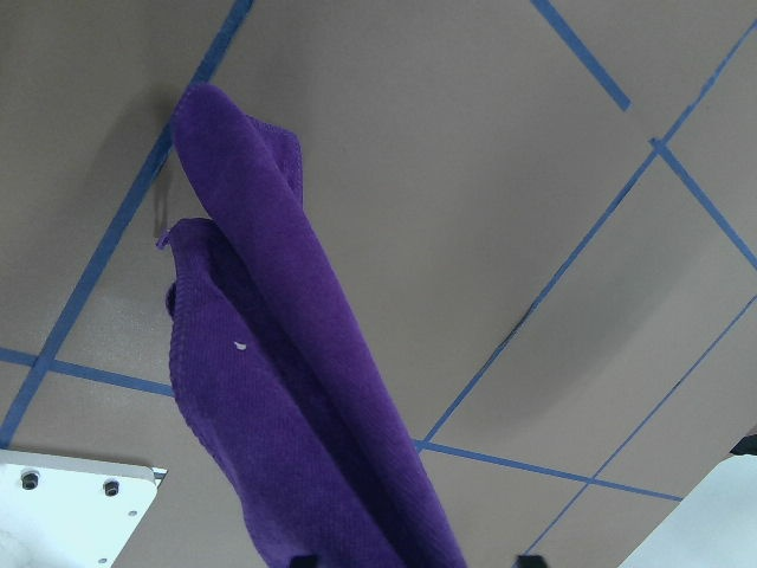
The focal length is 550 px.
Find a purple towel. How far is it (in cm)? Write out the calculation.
Position in the image: (282, 395)
Opposite edges: (174, 388), (353, 316)
Span in pixels = √((353 − 174)² + (388 − 316)²) = 193 px
True span ≈ 7.3 cm
Distance from the camera = focal length × true span / span in pixels = 550 × 7.3 / 193 = 20.8 cm
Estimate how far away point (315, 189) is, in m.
0.40
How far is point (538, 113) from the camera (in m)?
0.45
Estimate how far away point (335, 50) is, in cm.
35.3
